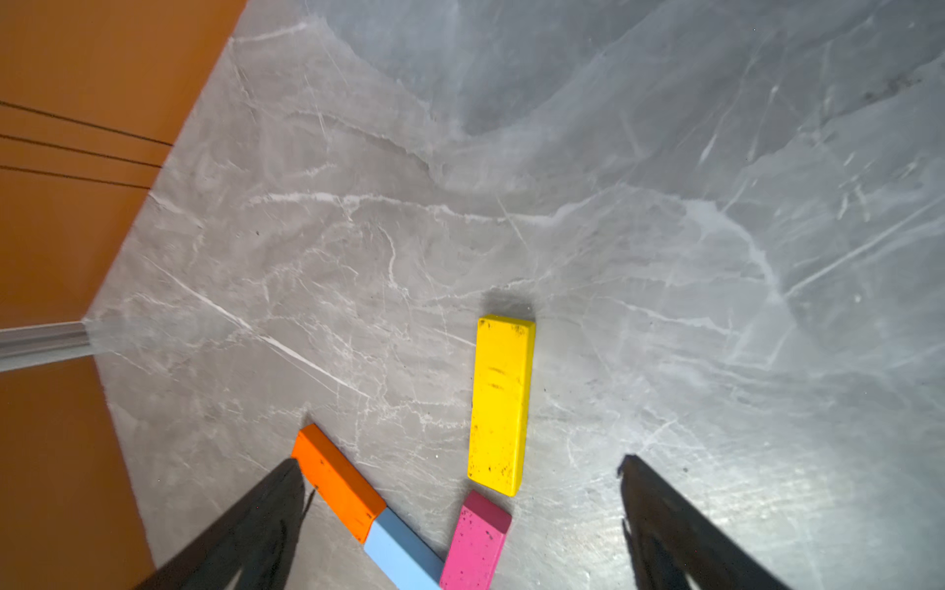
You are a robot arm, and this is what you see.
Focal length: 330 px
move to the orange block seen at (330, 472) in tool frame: 10 cm left, 14 cm down, 10 cm forward
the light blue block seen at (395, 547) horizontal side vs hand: Left
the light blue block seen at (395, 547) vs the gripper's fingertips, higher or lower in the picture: Lower
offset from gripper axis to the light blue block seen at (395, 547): 5 cm left, 16 cm down
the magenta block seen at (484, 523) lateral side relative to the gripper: Right
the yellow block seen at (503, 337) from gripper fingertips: 9 cm
